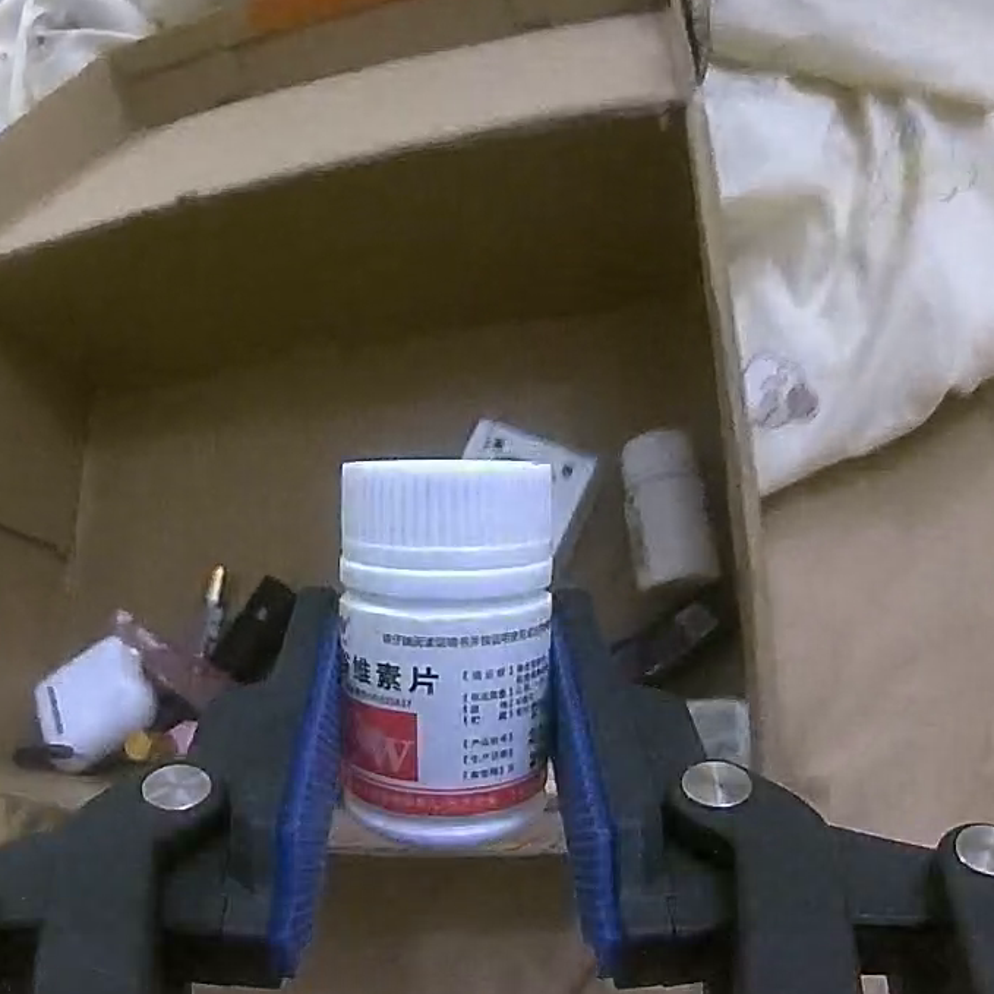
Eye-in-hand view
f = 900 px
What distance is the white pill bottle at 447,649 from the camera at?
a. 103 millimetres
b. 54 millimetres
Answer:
a
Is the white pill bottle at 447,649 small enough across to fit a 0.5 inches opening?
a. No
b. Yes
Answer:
a
